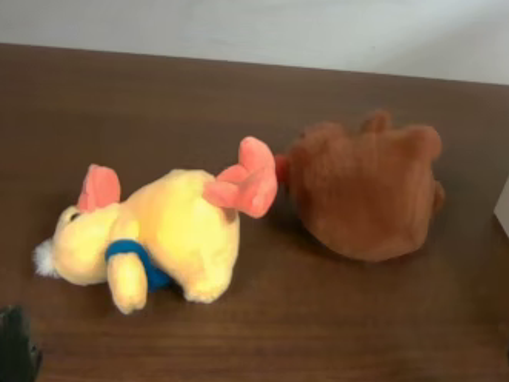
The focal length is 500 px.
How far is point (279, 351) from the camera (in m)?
0.285
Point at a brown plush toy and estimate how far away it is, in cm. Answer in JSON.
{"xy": [366, 191], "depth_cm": 32.5}
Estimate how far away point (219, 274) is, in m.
0.299
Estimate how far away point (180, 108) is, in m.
0.515
